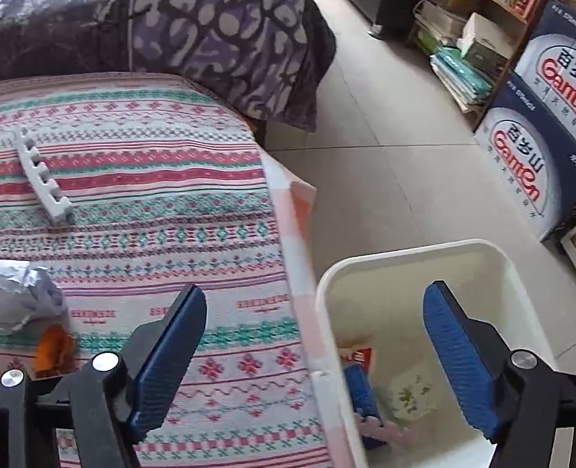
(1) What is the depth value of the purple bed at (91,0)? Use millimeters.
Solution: About 400 millimeters
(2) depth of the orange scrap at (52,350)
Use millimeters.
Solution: About 216 millimeters
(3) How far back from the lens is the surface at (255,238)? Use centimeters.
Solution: About 31.4 centimeters
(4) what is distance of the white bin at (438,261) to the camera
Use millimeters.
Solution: About 341 millimeters
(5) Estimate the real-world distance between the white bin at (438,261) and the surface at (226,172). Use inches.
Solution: About 9.2 inches
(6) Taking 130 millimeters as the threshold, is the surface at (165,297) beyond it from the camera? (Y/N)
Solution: Y
